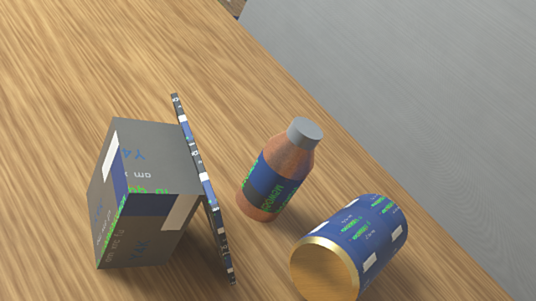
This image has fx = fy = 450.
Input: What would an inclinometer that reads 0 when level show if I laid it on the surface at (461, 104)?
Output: around 90 degrees
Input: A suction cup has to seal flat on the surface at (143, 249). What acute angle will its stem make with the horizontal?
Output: around 0 degrees
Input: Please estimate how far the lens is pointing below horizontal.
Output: around 33 degrees
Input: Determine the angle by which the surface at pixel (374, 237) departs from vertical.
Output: around 74 degrees
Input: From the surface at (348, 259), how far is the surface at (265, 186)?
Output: around 10 centimeters
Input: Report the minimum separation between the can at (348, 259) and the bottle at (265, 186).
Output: around 4 centimeters
